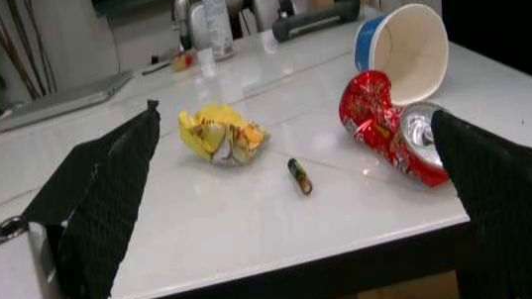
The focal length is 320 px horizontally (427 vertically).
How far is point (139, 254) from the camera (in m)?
0.267
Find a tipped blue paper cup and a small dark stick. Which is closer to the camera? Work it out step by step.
Tipped blue paper cup: at (409, 48), depth ~ 34.5 cm
Small dark stick: at (299, 175), depth ~ 27.7 cm
Compare the depths: 27.7 < 34.5
Closer to the camera: small dark stick
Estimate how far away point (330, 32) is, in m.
0.714
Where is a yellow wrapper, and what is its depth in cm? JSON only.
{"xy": [219, 137], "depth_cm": 33.8}
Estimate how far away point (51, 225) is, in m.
0.067
